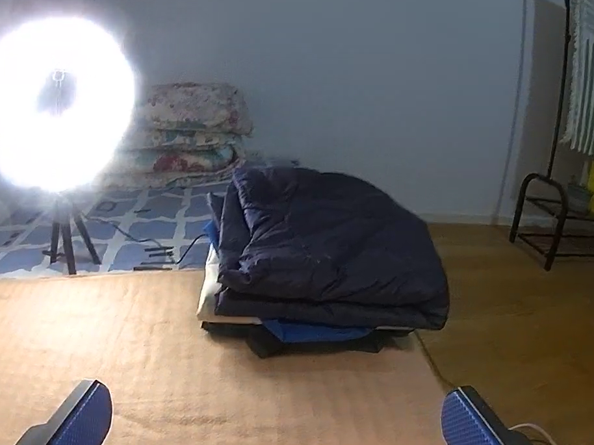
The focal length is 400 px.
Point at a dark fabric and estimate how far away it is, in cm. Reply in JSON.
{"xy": [315, 247], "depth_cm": 49.0}
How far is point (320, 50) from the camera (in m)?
1.593
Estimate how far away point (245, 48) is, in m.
1.569
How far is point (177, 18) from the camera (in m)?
1.453
